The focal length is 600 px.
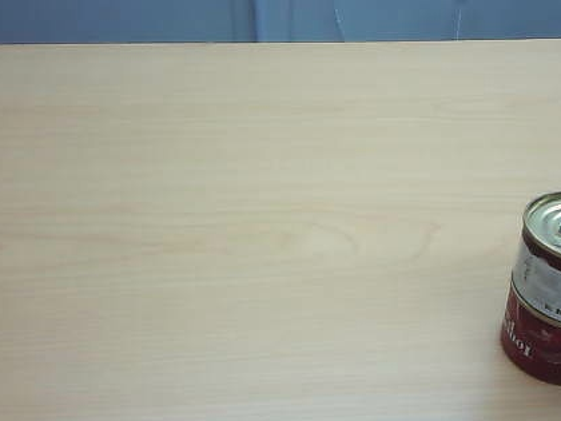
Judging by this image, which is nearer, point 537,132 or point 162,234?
point 162,234

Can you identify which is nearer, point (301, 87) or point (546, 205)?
point (546, 205)

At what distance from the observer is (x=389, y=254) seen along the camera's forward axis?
36.3cm

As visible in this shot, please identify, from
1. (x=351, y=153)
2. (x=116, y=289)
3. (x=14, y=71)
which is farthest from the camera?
(x=14, y=71)

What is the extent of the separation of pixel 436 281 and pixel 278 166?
169 millimetres

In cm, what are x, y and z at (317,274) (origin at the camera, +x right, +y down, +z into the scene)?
(2.1, 3.7, 35.2)

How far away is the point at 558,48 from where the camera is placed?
0.68 m

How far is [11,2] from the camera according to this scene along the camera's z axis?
1.90 m

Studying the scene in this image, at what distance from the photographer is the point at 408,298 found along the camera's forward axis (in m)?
0.33

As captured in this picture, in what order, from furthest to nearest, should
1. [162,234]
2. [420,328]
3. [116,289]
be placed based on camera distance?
[162,234] → [116,289] → [420,328]

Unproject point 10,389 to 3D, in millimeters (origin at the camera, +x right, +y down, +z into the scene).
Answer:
(-123, 82, 295)

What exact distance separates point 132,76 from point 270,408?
0.44m

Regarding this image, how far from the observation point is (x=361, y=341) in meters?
0.30

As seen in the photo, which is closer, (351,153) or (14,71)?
(351,153)

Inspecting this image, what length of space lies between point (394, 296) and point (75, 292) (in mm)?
177

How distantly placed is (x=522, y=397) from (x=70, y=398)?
206 millimetres

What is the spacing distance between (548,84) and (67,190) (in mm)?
452

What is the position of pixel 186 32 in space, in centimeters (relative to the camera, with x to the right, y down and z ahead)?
(-29.2, -55.8, 195.6)

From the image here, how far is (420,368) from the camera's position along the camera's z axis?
28.8 centimetres

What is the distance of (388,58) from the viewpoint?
0.67 metres

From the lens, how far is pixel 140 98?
0.58m

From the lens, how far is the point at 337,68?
2.096ft

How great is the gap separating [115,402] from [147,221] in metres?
0.15
